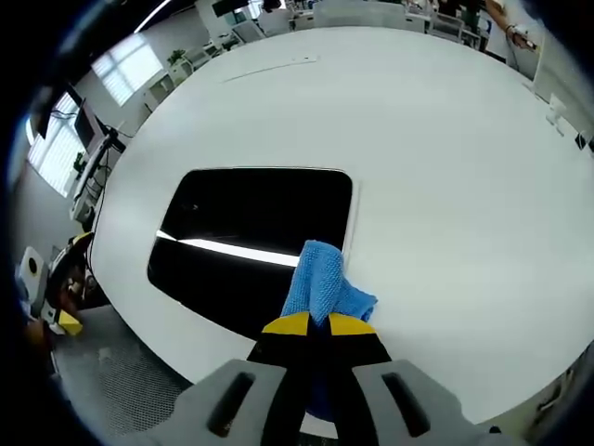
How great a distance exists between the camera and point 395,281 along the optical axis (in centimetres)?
13.3

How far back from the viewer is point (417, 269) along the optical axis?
133mm

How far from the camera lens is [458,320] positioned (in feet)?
0.36

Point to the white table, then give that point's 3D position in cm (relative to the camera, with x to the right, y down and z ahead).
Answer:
(446, 167), at (14.7, -6.2, 16.1)

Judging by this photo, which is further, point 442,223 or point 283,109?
point 283,109

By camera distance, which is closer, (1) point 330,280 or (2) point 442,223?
(1) point 330,280

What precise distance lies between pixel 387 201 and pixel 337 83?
248 millimetres

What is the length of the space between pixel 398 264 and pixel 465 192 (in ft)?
0.36

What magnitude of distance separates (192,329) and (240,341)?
5.8cm

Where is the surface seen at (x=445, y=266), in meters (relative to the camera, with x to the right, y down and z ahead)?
(0.112, 0.033, 0.128)

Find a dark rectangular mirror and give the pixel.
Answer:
(251,232)

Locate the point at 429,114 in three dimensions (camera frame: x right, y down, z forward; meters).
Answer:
(0.169, -0.154, 0.199)

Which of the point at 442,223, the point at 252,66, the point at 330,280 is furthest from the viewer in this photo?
the point at 252,66

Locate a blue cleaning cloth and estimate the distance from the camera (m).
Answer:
[320, 283], 0.110 m

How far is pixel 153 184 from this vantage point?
0.867 feet

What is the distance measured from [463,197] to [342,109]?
0.614 ft

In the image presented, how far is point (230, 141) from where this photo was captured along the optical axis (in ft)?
0.81

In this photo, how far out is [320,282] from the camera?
0.11m

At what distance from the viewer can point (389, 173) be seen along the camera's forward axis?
0.17m

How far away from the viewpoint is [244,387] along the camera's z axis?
4.7cm
